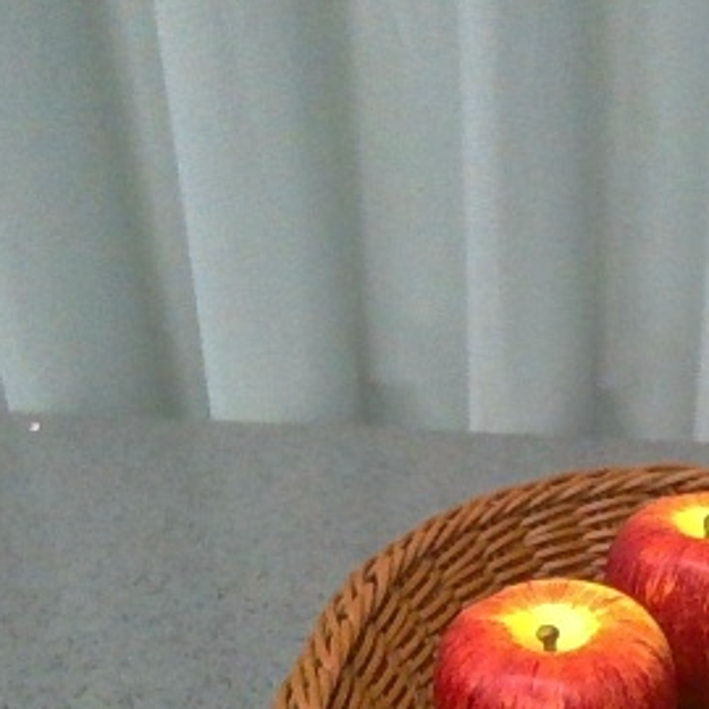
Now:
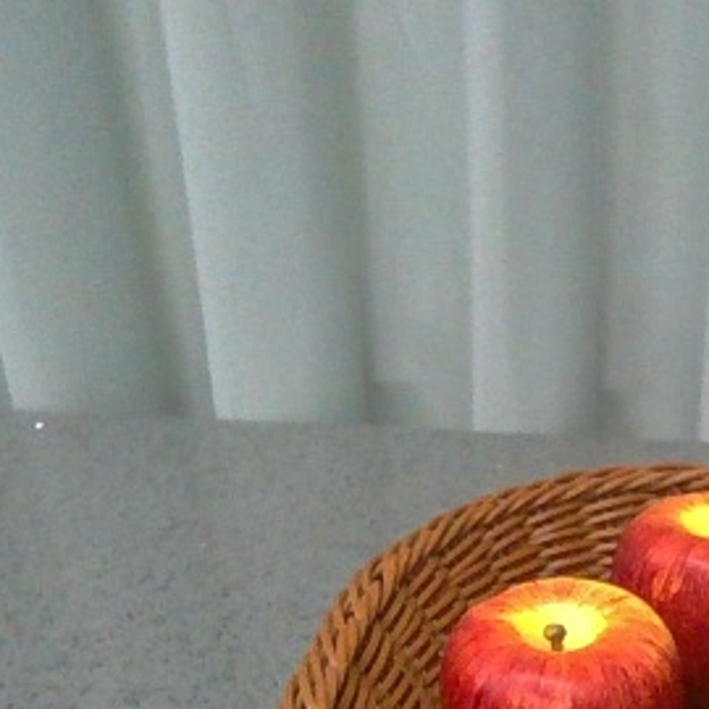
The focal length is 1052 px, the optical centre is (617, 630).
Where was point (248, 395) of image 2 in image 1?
[243, 396]
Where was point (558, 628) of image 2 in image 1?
[550, 630]
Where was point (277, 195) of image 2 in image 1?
[272, 197]
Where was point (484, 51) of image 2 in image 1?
[479, 52]
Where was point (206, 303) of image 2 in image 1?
[201, 304]
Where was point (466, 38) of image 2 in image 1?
[460, 39]
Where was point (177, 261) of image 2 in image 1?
[172, 263]
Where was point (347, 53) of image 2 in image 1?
[342, 55]
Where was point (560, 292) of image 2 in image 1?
[556, 293]
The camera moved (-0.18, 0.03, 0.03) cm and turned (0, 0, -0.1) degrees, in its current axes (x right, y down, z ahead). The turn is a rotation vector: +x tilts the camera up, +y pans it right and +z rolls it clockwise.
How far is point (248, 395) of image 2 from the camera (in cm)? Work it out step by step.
In image 1: (243, 396)
Lens distortion: small
With the camera's turn undone = (243, 396) rotated by (0, 0, 0.1) degrees = (243, 395)
Shift in x = 243 - 248 = -5 px, too small to triangulate
Depth by eye ≈ 65.1 cm
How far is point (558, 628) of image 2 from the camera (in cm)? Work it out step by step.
In image 1: (550, 630)
Lens distortion: small
With the camera's turn undone = (550, 630) rotated by (0, 0, 0.1) degrees = (550, 630)
Shift in x = 550 - 558 = -8 px, too small to triangulate
Depth by eye ≈ 29.3 cm
